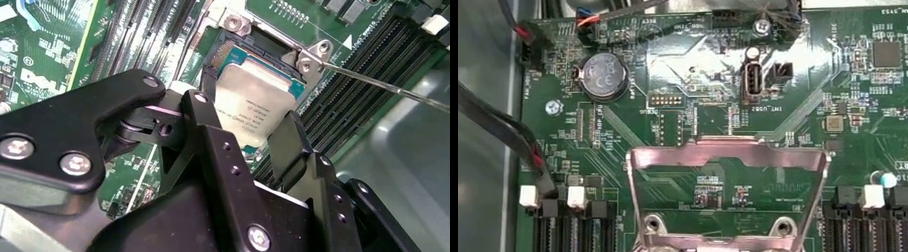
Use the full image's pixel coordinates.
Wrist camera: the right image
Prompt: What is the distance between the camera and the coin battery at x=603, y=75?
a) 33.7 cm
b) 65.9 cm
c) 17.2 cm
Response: c

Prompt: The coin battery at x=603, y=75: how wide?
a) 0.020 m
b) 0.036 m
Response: a

